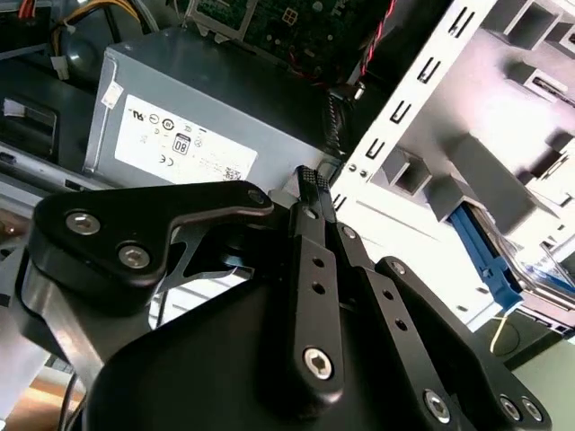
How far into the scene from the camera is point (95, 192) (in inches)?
3.25

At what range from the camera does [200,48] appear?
25.3 cm

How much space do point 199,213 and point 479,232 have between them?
0.298 metres

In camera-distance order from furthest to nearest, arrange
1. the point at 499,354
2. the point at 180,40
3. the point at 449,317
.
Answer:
the point at 499,354
the point at 180,40
the point at 449,317

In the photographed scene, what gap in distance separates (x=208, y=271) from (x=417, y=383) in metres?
0.064

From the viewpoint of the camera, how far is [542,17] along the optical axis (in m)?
0.264

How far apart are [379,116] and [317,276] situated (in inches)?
4.50

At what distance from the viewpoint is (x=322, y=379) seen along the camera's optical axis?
0.061m

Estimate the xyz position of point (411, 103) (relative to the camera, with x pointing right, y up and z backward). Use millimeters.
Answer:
(61, 53, -171)

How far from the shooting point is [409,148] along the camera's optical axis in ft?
1.183

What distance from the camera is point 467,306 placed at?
485 mm

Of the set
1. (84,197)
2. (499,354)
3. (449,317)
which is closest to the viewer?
(84,197)

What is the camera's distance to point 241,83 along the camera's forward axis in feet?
0.760

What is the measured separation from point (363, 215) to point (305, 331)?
356mm

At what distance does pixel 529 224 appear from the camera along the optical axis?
237mm

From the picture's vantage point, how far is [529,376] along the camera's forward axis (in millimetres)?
1708

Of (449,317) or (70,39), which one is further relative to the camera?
(70,39)

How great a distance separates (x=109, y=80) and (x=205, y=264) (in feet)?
0.452

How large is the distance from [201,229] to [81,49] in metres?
0.317

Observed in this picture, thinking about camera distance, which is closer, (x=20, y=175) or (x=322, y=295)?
(x=322, y=295)

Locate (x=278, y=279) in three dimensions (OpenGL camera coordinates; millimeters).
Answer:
(-2, -17, -93)

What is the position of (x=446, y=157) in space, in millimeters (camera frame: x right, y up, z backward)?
(164, 58, -362)

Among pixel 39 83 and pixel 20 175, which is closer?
pixel 20 175
